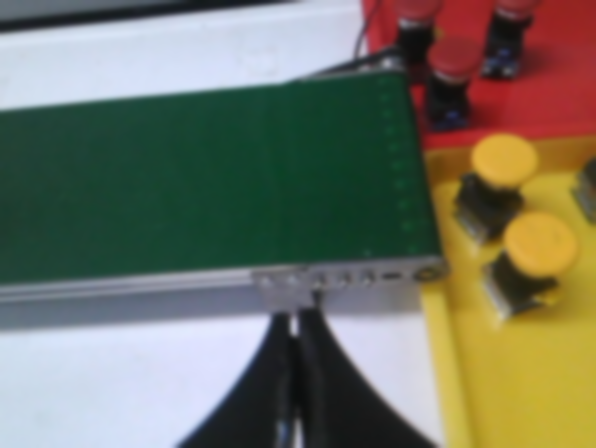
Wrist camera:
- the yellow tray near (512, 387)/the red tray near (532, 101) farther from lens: the red tray
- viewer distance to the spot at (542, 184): 37.0 cm
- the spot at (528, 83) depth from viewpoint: 42.0 cm
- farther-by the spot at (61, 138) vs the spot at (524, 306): 5.1 cm
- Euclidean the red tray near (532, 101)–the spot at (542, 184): 8.3 cm
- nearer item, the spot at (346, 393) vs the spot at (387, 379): the spot at (346, 393)
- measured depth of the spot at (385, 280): 28.8 cm
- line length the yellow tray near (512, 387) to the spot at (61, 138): 34.6 cm
